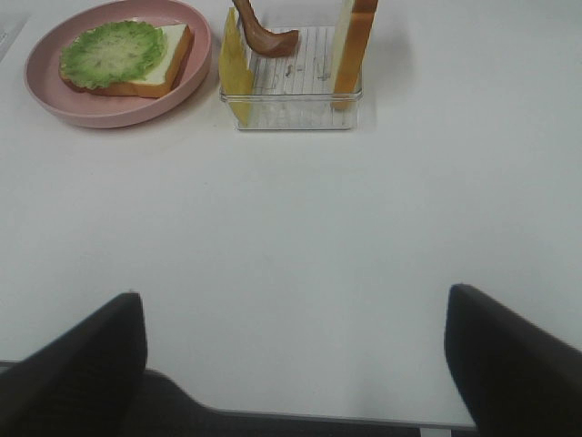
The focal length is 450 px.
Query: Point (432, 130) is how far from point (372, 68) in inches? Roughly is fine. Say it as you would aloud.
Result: four inches
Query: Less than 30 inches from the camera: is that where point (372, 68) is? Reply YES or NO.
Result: YES
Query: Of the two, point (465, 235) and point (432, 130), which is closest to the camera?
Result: point (465, 235)
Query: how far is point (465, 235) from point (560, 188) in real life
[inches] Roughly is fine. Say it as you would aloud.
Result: four inches
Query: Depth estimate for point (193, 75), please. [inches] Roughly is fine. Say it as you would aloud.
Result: eighteen inches
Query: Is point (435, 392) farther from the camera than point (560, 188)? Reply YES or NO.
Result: NO
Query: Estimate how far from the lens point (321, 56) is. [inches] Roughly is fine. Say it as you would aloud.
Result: twenty inches
